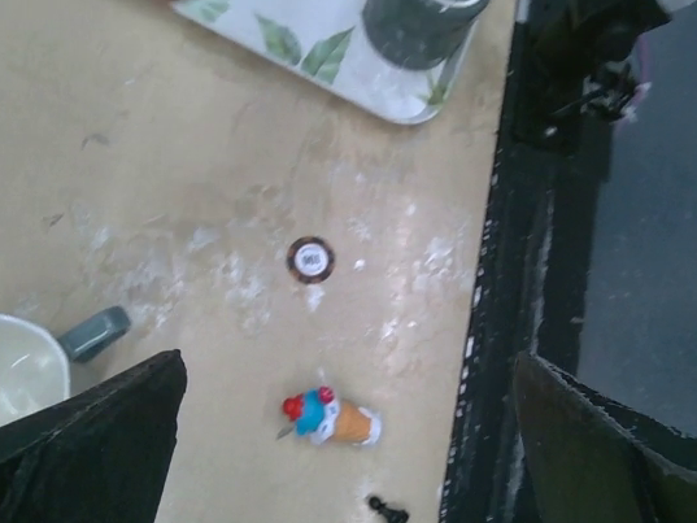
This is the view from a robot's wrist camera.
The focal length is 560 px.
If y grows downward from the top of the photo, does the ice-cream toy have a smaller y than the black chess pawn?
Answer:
yes
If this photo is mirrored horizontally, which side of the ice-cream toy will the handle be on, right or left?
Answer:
right
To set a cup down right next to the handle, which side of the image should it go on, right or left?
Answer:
left
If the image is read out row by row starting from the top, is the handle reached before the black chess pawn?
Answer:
yes
